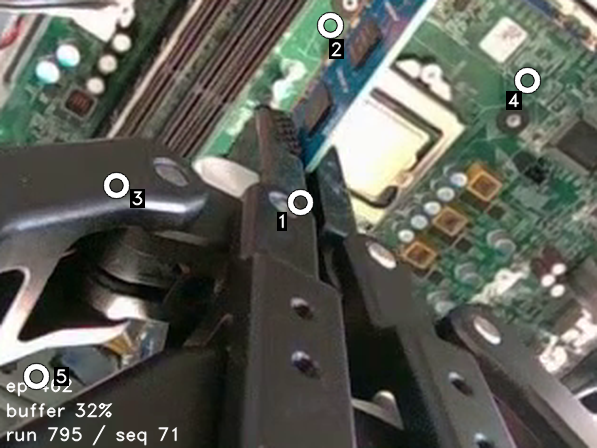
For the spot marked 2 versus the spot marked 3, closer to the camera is the spot marked 3.
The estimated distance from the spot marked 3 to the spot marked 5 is 262 mm.
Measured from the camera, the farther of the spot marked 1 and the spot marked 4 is the spot marked 4.
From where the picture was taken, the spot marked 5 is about 340 mm away.
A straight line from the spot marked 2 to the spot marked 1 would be 135 mm long.
